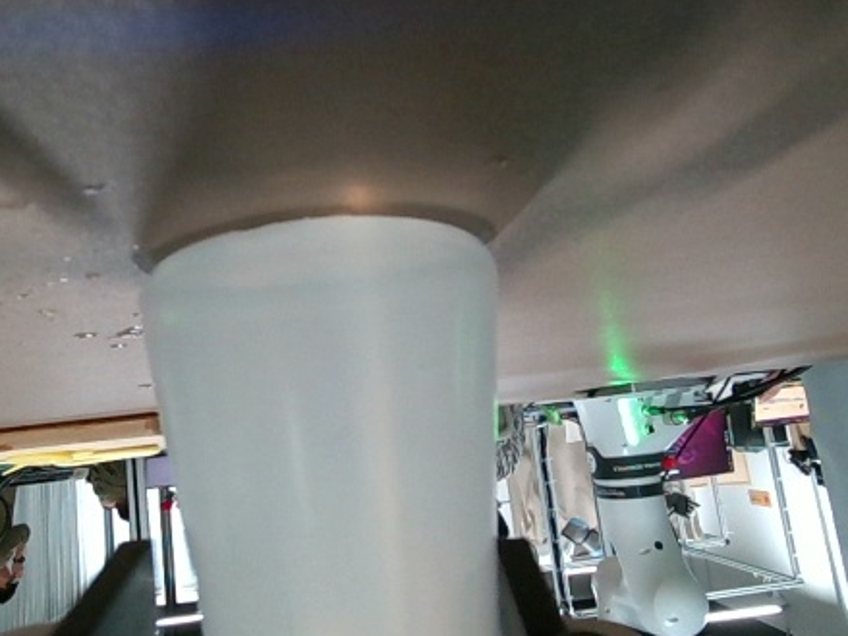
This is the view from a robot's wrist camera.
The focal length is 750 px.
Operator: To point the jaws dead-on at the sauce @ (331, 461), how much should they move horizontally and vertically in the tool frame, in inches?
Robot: right: 0.1, up: 1.5
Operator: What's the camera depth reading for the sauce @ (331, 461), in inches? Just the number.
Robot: 4.7
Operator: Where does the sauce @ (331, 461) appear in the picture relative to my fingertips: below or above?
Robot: above
